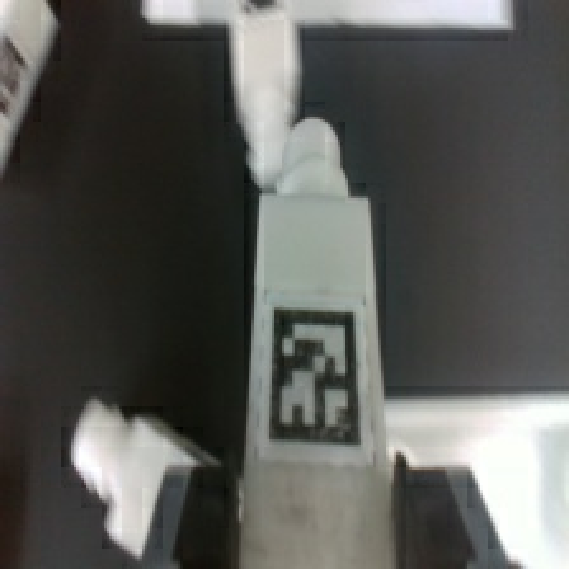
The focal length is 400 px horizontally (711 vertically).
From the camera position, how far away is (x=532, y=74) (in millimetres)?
231

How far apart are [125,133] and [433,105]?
17.4 cm

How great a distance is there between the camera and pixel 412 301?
0.216 meters

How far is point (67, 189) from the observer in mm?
222

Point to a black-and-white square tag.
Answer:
(316, 377)

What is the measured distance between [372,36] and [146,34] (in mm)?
131

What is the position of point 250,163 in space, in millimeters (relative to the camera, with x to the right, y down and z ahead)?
(-21, -37, 224)

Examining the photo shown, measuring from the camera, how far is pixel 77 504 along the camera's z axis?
8.00 inches

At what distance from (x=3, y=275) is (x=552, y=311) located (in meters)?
0.295

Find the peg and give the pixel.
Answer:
[311, 158]

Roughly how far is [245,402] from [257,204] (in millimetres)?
61

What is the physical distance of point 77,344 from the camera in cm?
21.2

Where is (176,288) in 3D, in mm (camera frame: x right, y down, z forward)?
(-60, 3, 216)

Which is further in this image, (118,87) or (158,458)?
(118,87)

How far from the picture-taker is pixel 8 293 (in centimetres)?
21.4

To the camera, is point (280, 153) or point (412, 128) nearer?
point (280, 153)

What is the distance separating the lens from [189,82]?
23.0 centimetres

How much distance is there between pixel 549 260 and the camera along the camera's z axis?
0.721 ft

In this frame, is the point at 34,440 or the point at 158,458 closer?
the point at 158,458
